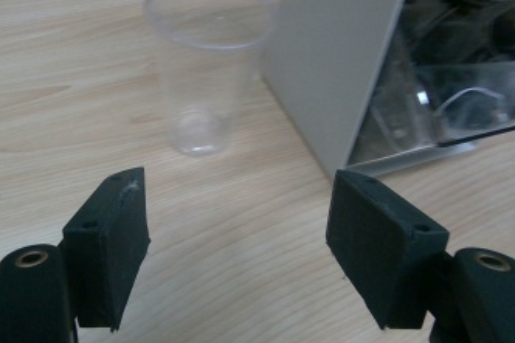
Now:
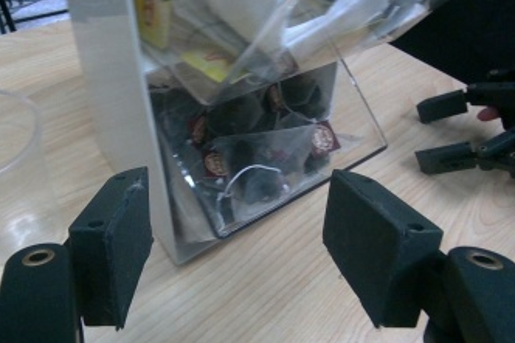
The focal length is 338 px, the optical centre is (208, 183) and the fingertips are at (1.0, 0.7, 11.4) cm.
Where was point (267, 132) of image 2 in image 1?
[479, 64]
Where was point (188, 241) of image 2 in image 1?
[368, 159]
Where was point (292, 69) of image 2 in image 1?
out of view
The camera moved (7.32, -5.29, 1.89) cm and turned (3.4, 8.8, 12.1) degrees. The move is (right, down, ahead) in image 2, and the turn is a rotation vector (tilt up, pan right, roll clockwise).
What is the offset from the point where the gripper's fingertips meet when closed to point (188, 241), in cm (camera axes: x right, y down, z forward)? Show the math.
Same point in image 1: (368, 159)
Lens distortion: small
Corrected for the turn = (368, 159) rotated by (-3.4, -8.8, -12.1) degrees = (302, 154)
Disparity in x = 302 − 188 = 114 px
Pixels from centre = 302 − 208 = 94 px
Depth = (focal length × move right − pixels from centre × move ahead) ÷ disparity = (338 × 7.32 − 94 × 1.89) ÷ 114 = (2474.16 − 177.66) ÷ 114 = 2296.5 ÷ 114 = 20.1 cm
Right of the camera = (x − centre x) × depth ÷ focal length = (188 − 208) × 20.1 ÷ 338 = -1.2 cm
Down from the camera = (y − centre y) × depth ÷ focal length = (241 − 183) × 20.1 ÷ 338 = 3.4 cm
From the fingertips = (right, down, depth) − fingertips = (-1.2, 3.4, 20.1) − (1.0, 0.7, 11.4) = (-2.2, 2.7, 8.7) cm
Between the fingers? no
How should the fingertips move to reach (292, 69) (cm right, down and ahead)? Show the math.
Same point in image 1: out of view, so can't triangulate
Estimated depth ≈ 13.6 cm
Right of the camera = (x − centre x) × depth ÷ focal length = (292 − 208) × 13.6 ÷ 338 = 3.4 cm
Down from the camera = (y − centre y) × depth ÷ focal length = (69 − 183) × 13.6 ÷ 338 = -4.6 cm
From the fingertips = (right, down, depth) − fingertips = (3.4, -4.6, 13.6) − (1.0, 0.7, 11.4) = (2.4, -5.3, 2.2) cm
Between the fingers? no
